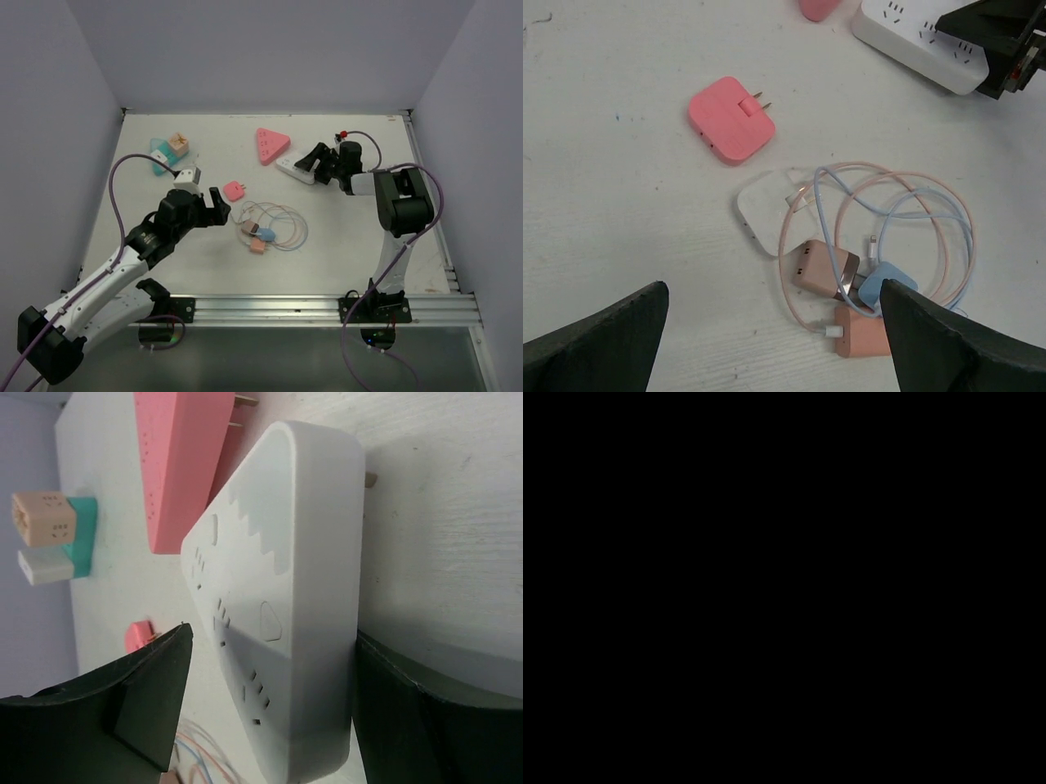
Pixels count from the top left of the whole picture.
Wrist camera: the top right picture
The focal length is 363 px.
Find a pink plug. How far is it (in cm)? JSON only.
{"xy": [731, 119], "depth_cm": 29.7}
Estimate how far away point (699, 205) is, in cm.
29.3
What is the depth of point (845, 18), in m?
0.381
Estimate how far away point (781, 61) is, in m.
0.344
